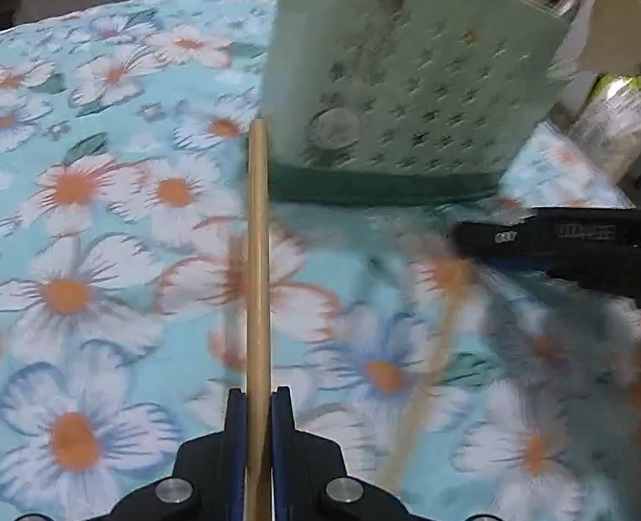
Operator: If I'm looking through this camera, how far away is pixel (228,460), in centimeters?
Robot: It's 8.8 cm away.
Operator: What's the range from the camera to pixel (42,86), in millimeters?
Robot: 261 mm or so.
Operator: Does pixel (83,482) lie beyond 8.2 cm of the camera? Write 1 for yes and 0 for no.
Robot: 1
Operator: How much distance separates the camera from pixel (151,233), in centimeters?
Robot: The camera is 18.6 cm from pixel (151,233).
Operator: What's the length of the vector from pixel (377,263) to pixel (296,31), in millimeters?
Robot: 114 mm or so.
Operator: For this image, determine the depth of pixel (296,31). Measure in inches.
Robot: Depth: 7.3 in.
